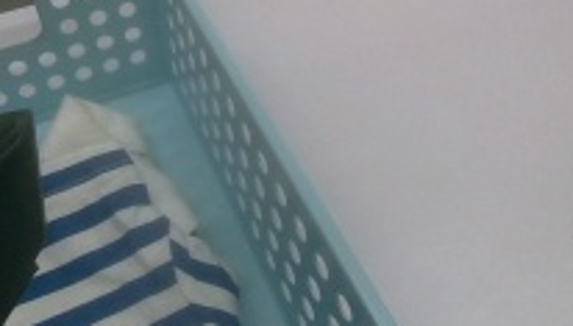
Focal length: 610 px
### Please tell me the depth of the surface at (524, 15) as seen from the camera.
~14.8 in.

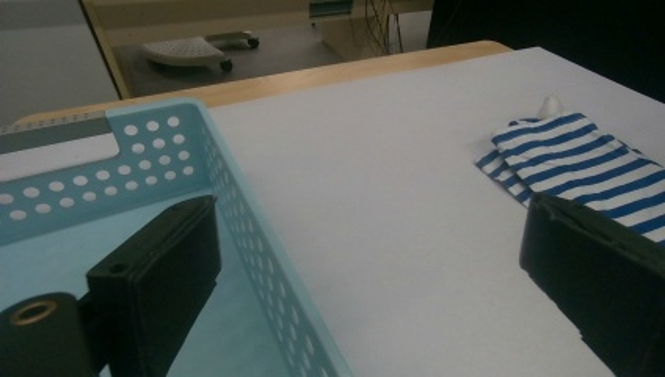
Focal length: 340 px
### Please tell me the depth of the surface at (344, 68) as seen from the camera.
~21.5 in.

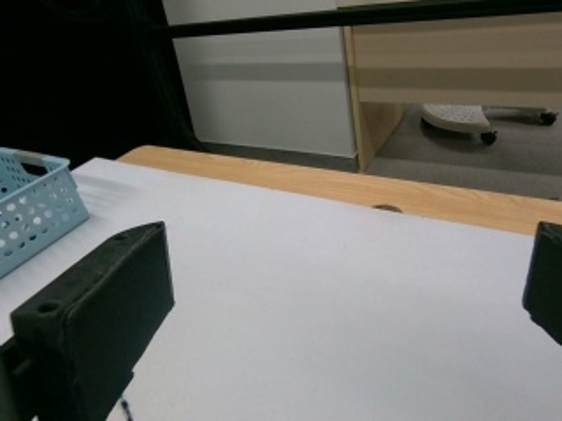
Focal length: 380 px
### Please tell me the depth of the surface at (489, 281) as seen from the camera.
~12.3 in.

